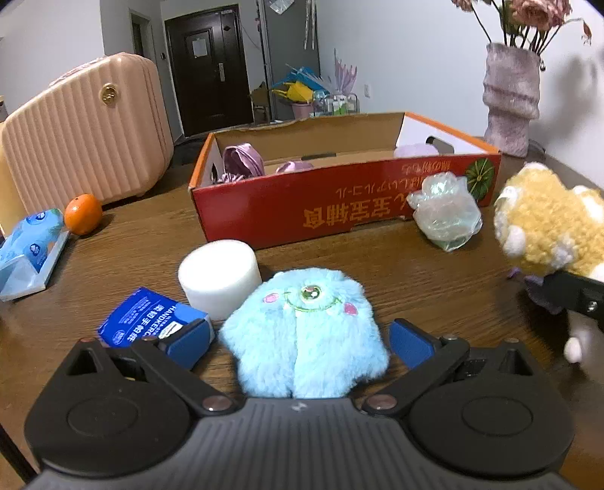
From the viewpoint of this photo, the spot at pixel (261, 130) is 0.40 meters away.
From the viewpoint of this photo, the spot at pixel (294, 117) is 2.63 meters away.
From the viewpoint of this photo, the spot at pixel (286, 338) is 0.14 meters away.
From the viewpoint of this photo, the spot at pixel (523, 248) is 0.10 meters away.
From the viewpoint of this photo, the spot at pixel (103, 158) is 0.33 meters away.
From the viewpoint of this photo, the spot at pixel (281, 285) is 0.16 meters away.
